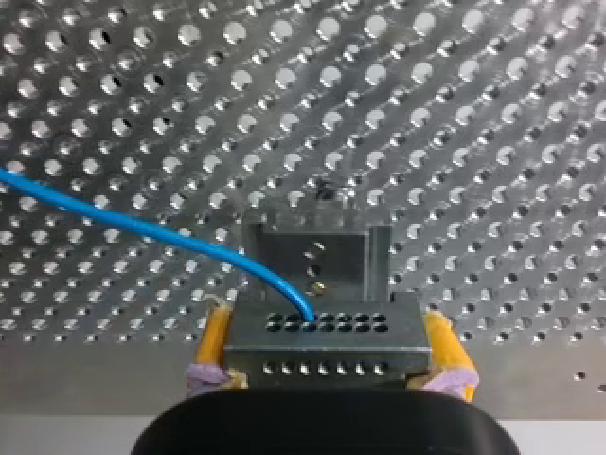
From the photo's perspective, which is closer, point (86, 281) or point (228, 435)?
point (228, 435)

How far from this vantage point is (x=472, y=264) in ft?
0.967

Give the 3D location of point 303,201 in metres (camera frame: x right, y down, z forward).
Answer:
(0.001, -0.013, 0.287)

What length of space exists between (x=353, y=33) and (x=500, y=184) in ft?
0.328

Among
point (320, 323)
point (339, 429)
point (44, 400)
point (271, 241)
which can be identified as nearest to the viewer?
point (339, 429)

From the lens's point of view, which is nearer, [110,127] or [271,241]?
[271,241]

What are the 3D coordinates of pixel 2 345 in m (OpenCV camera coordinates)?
(-0.184, 0.073, 0.356)

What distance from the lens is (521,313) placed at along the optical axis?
307 mm

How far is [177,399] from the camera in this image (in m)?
0.366

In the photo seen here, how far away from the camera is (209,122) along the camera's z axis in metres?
0.270

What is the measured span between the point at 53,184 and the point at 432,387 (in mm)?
246

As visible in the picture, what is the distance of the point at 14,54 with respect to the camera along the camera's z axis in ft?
0.863

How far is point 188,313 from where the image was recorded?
330 millimetres

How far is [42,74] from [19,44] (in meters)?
0.015

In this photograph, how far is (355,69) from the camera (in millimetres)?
251

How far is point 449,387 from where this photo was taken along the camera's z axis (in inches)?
4.32
